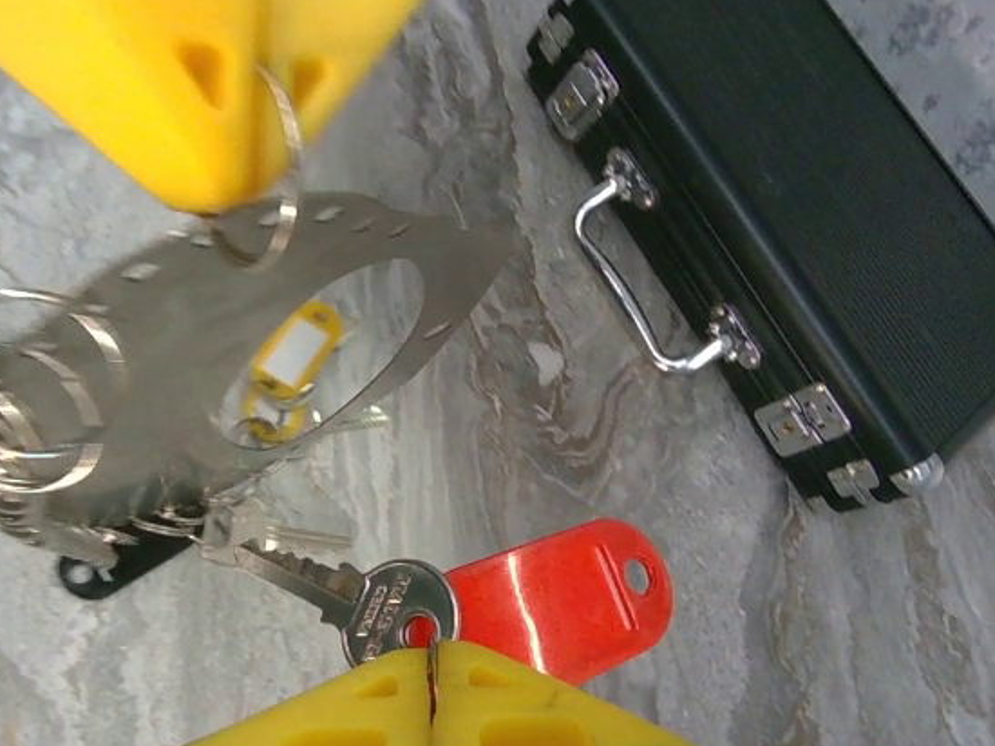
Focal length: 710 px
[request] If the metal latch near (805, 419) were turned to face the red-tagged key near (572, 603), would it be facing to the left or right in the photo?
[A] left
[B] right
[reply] A
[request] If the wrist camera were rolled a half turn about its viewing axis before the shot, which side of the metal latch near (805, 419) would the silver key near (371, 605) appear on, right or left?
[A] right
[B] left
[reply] A
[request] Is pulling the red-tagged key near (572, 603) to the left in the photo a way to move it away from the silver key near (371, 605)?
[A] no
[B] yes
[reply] A
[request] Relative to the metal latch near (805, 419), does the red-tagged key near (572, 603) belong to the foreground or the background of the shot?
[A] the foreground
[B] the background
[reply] A
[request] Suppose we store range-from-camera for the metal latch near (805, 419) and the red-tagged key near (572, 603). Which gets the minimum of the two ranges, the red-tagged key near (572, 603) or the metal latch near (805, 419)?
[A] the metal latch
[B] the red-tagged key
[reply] B
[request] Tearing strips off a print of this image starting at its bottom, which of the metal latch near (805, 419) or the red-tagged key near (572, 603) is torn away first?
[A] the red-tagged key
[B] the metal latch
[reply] A
